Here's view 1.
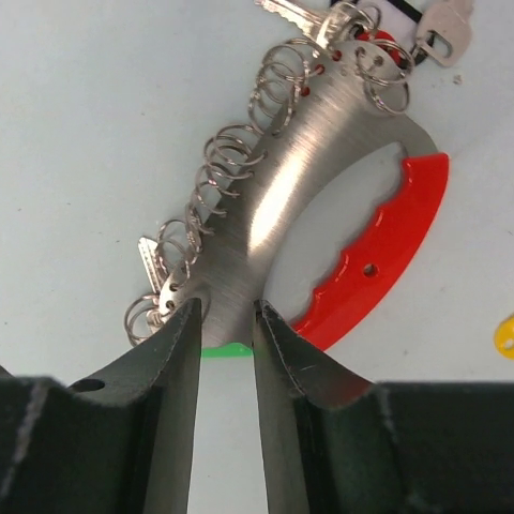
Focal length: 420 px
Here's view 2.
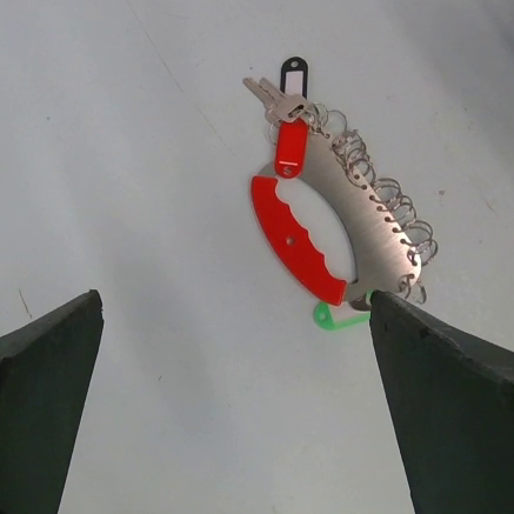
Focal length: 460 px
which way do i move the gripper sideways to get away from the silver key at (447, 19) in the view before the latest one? left
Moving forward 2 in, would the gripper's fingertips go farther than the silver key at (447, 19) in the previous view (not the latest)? no
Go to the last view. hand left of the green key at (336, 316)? yes
